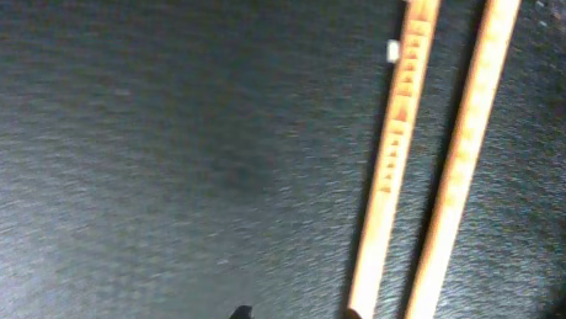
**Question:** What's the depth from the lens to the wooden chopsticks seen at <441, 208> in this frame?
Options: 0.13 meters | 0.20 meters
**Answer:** 0.13 meters

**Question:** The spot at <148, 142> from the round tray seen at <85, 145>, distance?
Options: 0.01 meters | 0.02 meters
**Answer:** 0.02 meters

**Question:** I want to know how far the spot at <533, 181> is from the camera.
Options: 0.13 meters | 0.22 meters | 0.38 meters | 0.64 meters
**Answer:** 0.13 meters

